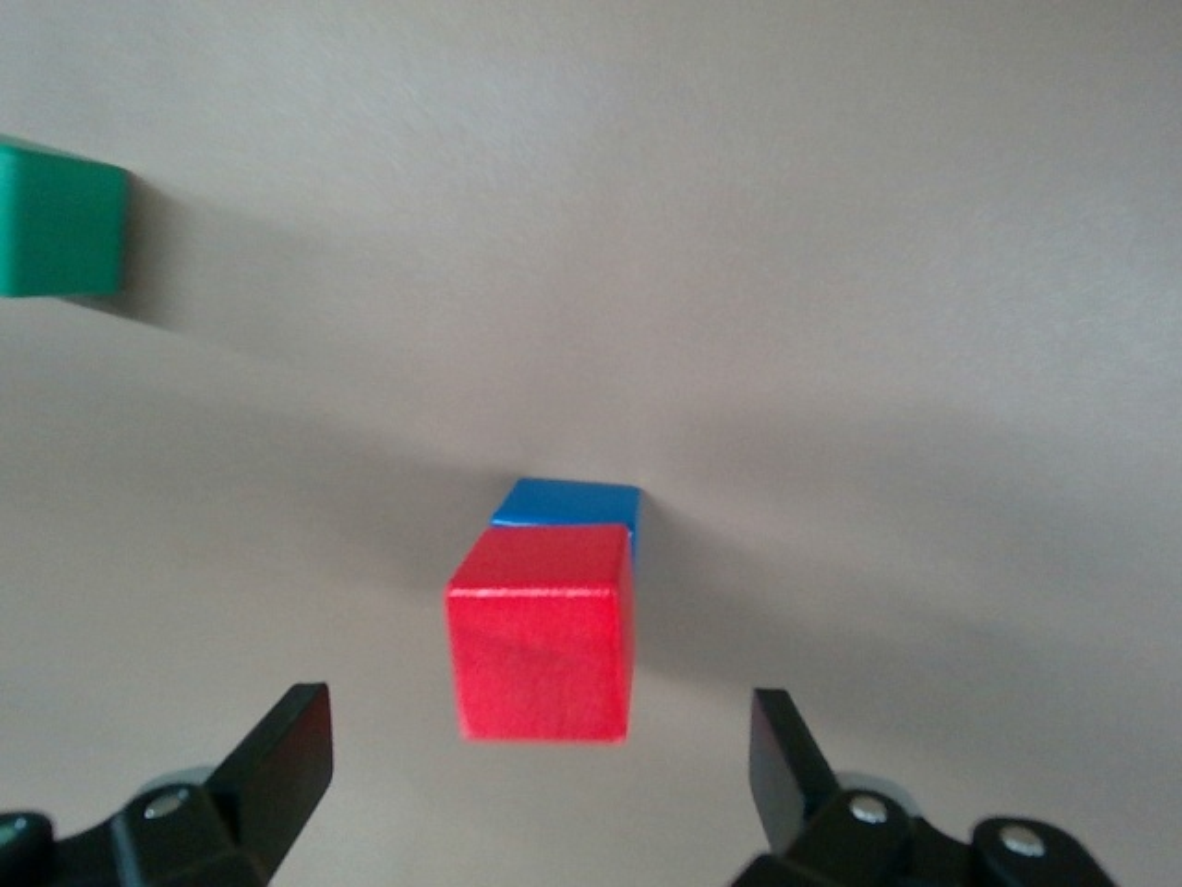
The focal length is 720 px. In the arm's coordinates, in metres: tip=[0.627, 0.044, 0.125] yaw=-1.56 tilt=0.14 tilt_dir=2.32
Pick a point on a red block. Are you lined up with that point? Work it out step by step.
Red block: at (542, 658)
Where the gripper would land: (572, 621)
Error right in the picture ≈ -0.009 m
Error up in the picture ≈ -0.012 m
Picture right, in the arm's axes = (cos(yaw), sin(yaw)) = (cos(-1.56), sin(-1.56)) = (0.011, -1.000)
Picture up, in the arm's axes = (-sin(yaw), cos(yaw)) = (1.000, 0.011)
Move = error right × picture right + error up × picture up = -0.009 × (0.011, -1.000) + (-0.012) × (1.000, 0.011) = (-0.012, 0.009) m
Goal = tip + move = (0.627, 0.044) + (-0.012, 0.009) = (0.615, 0.053) m
Distance to move = √((-0.012)² + 0.009²) = 0.015 m
Lined up (within 0.02 m)? 0.015 < 0.02, so yes
